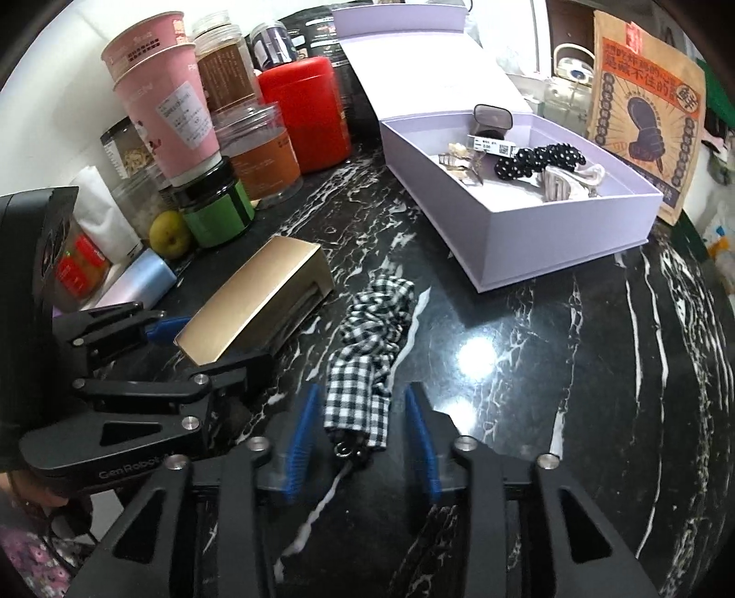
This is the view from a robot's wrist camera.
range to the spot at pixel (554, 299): 15.6 centimetres
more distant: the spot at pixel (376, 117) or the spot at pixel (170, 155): the spot at pixel (376, 117)
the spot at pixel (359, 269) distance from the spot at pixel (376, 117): 20.3 centimetres
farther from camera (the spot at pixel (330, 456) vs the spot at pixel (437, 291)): the spot at pixel (437, 291)
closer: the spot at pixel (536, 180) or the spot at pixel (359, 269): the spot at pixel (359, 269)
